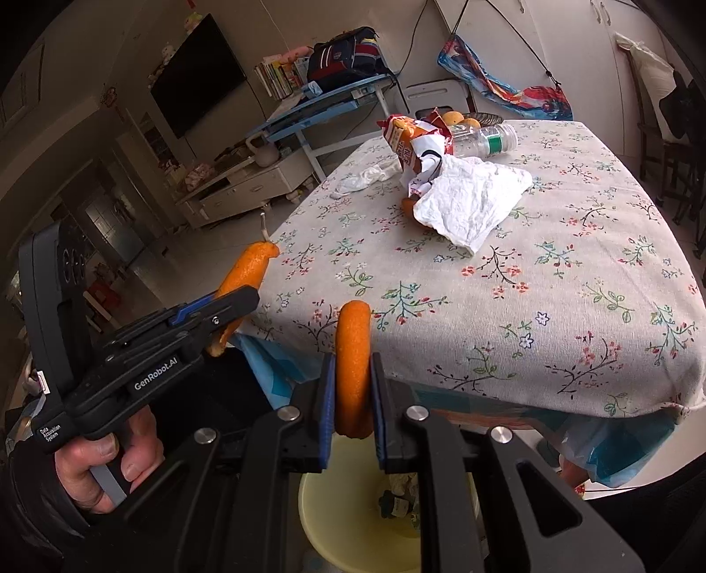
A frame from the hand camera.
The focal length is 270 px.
**How far from the camera would you say the yellow bin at column 317, row 498 is, in cm? Roughly is fine. Say it as you would aloud.**
Twenty-eight centimetres

**Can you tell how far point column 236, row 319 is from the camera, in cm? Roughly is fine. Say it as you would aloud.**
Sixteen centimetres

**How much more distant from the viewpoint is point column 300, row 180 than point column 326, row 481, in cm? Roughly is fine. Say it as you would aloud.**
One hundred thirty-four centimetres

**Could you work out the distance between point column 455, row 377 and the yellow bin at column 317, row 498, in cm? Roughly is fine. Say it as you would aloud.**
Twenty-seven centimetres

**Which is further off, point column 179, row 215 or point column 332, row 128?**
Point column 179, row 215

**In this picture, how far from the camera is point column 455, row 377, in cm? Roughly is fine. Say it as you would aloud.**
Seventeen centimetres

